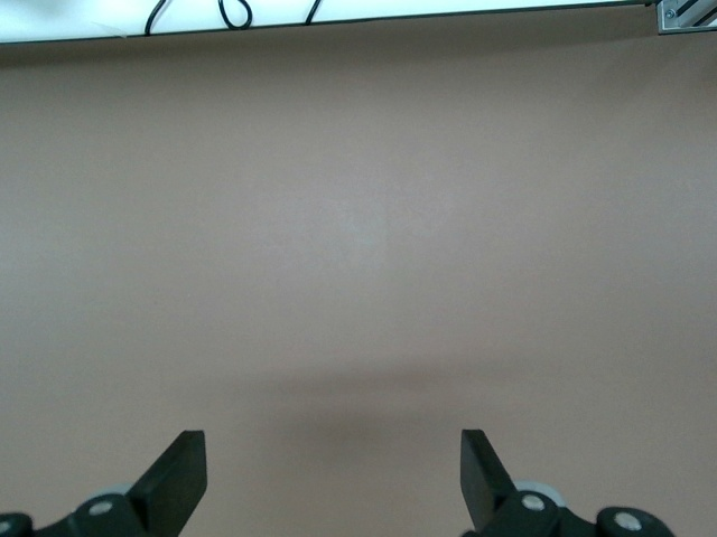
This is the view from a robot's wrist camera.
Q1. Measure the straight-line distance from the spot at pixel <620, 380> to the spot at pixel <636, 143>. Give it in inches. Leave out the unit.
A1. 12

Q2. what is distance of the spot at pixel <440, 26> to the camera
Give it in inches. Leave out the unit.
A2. 23

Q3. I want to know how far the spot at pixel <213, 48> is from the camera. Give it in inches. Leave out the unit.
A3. 23

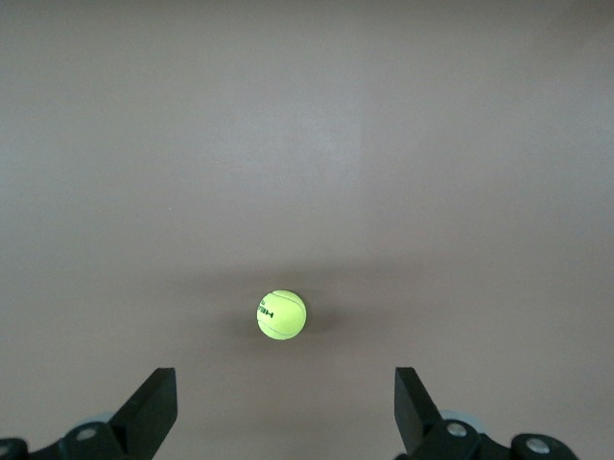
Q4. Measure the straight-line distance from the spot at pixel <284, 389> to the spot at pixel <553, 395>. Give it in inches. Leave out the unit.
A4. 16

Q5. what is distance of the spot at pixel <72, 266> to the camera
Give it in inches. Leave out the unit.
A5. 21

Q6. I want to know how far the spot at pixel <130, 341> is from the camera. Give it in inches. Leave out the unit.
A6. 21

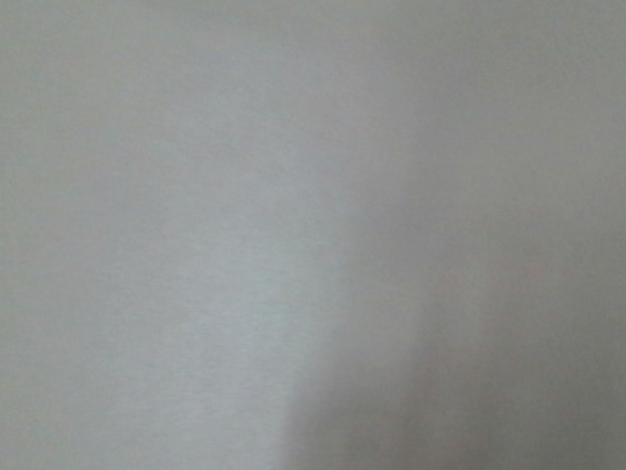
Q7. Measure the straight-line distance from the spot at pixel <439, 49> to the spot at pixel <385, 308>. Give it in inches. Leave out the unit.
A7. 5

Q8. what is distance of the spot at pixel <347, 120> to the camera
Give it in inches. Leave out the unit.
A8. 11

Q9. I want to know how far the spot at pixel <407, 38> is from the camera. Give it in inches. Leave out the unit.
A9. 11

